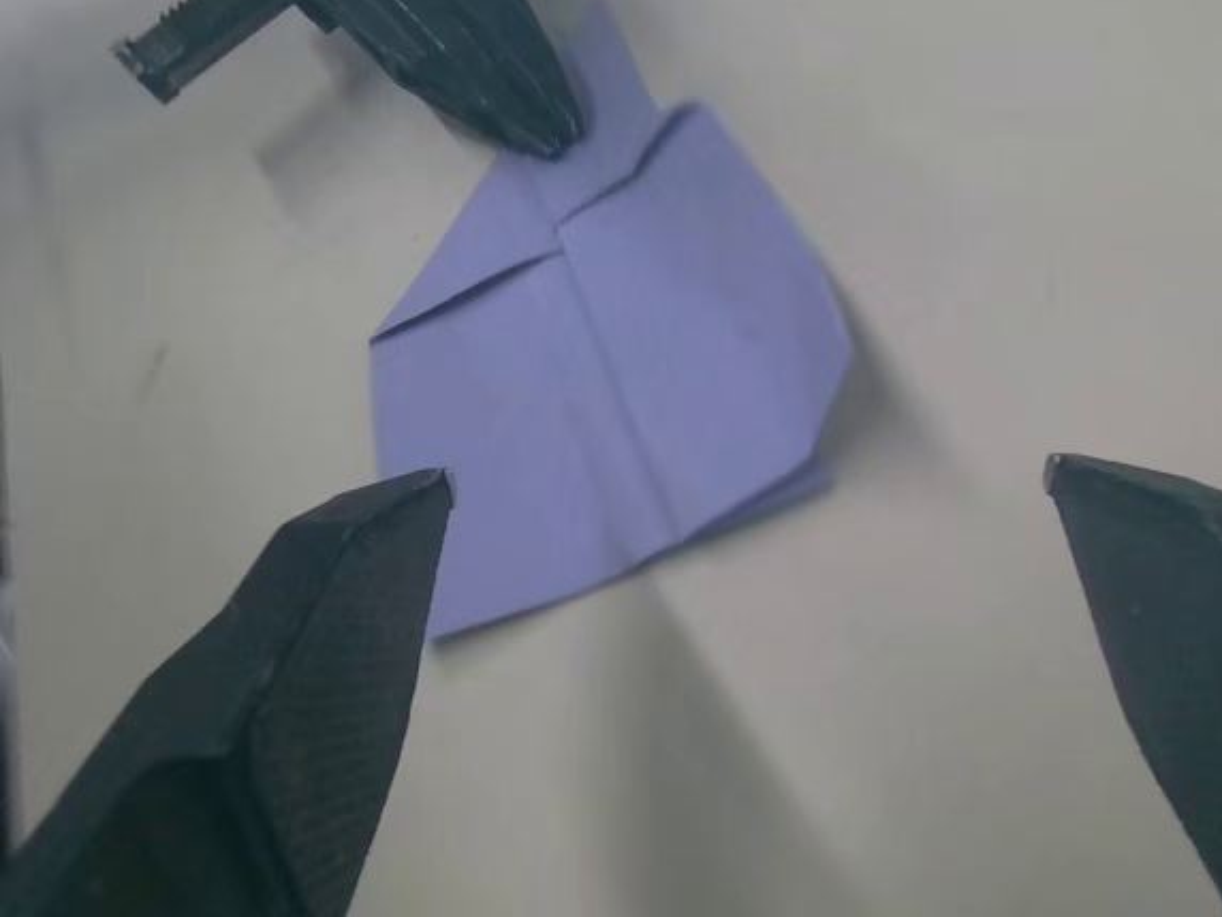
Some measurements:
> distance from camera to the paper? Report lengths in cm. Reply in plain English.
From where the picture was taken, the paper is about 15.9 cm away.
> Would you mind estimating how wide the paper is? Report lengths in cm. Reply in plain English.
Measured across, the paper comes to 9.1 cm.
